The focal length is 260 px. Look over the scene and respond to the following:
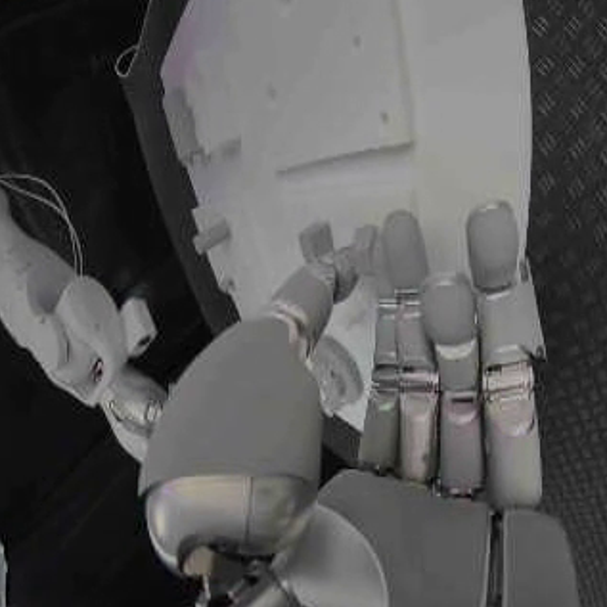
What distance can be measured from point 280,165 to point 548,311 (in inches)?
6.61

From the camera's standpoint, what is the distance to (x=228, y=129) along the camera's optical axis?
19.5 cm

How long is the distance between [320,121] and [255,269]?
0.16 m

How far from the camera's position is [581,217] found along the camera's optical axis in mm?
59

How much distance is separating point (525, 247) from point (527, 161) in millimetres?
30

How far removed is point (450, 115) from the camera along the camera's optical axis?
0.08 meters

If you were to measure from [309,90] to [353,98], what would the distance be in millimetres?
30

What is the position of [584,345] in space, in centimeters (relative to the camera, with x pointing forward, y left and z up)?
(7.0, -12.5, -1.3)

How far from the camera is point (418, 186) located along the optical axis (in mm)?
109

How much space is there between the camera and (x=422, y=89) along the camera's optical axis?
8.8 centimetres

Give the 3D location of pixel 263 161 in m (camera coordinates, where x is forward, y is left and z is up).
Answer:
(0.190, 0.033, 0.086)

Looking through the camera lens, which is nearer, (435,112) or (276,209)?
(435,112)

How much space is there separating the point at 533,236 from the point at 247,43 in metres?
0.19

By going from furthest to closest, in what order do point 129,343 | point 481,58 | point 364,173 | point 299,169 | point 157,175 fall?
point 157,175 → point 129,343 → point 299,169 → point 364,173 → point 481,58

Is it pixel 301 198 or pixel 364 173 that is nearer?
pixel 364 173

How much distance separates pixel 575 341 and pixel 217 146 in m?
0.26

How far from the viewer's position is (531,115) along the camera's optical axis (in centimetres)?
6.2

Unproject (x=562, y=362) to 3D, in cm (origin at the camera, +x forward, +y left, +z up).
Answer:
(8.2, -12.2, -2.1)

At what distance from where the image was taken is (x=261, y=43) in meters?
0.13

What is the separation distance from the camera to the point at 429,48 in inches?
3.07

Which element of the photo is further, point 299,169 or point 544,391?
point 299,169

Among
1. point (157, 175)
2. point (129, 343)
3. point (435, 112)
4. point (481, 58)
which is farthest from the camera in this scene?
point (157, 175)

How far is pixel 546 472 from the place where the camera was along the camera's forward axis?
0.10 m
